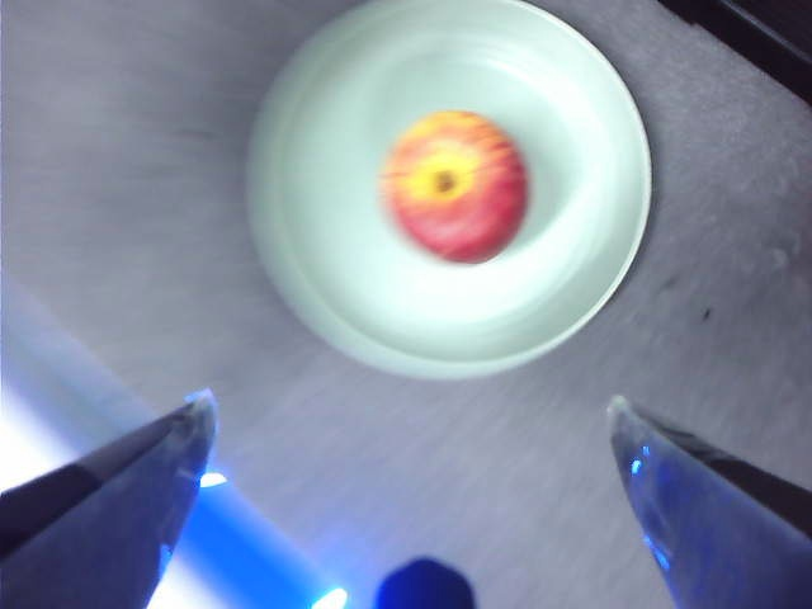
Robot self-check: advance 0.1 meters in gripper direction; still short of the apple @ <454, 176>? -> Yes.
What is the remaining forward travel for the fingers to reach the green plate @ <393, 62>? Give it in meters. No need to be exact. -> 0.23 meters in the pointing direction.
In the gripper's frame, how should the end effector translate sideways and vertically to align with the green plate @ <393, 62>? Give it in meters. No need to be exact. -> Shift 0.01 meters left and 0.08 meters up.
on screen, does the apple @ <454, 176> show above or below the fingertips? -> The apple @ <454, 176> appears above the fingertips in the photo.
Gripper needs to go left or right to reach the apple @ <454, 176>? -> Right, judging by the image.
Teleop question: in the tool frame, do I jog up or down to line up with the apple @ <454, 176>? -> Shift up.
